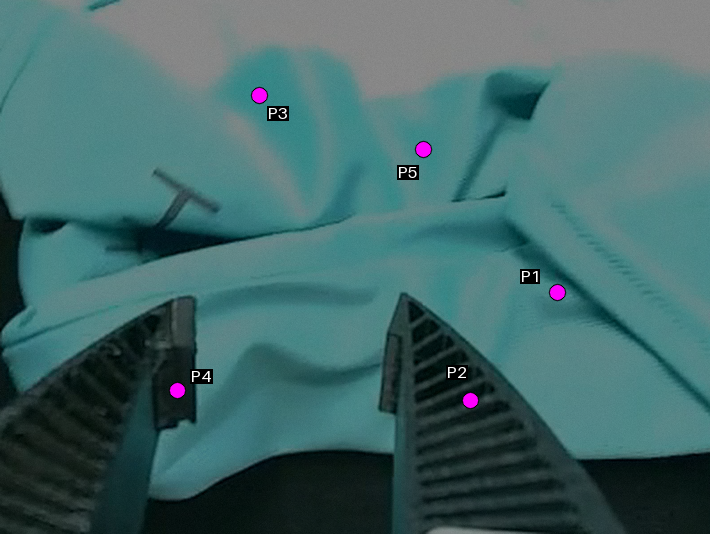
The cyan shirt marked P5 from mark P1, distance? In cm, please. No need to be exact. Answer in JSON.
{"value_cm": 5}

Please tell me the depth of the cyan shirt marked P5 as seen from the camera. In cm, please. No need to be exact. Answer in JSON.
{"value_cm": 21}

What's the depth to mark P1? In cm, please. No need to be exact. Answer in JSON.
{"value_cm": 21}

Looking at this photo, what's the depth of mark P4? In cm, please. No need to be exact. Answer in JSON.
{"value_cm": 12}

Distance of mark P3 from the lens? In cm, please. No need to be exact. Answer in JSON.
{"value_cm": 20}

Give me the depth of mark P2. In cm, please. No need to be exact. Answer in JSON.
{"value_cm": 11}

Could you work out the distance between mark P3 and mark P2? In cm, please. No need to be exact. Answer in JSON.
{"value_cm": 12}

